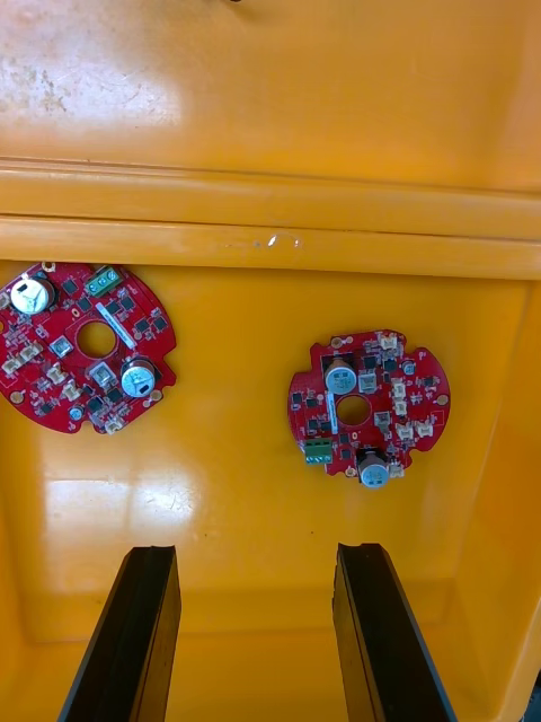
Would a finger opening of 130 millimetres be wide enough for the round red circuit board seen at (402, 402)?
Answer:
Yes.
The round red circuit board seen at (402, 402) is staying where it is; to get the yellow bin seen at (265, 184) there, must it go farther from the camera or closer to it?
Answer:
Farther.
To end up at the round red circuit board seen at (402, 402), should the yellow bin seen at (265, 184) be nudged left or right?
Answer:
Right.
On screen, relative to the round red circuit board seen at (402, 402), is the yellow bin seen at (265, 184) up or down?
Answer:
Up.
